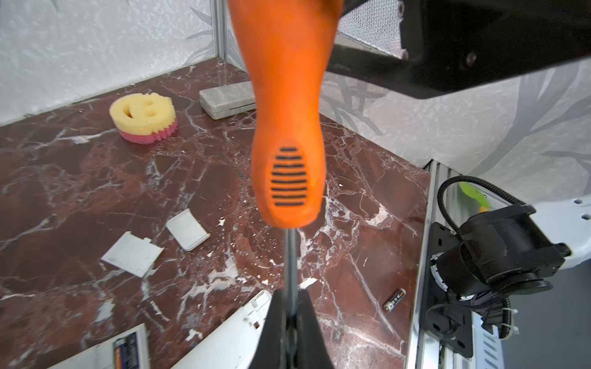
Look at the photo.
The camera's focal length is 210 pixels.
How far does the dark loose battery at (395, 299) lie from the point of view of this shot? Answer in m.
About 0.306 m from the camera.
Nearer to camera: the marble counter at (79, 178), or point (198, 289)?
The closer one is point (198, 289).
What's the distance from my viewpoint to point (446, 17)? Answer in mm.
Roughly 90 mm from the viewpoint.
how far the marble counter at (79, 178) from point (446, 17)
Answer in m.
Around 0.467 m, point to point.
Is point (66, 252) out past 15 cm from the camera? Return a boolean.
True
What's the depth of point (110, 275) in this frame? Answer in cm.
I'd say 25.7 cm.
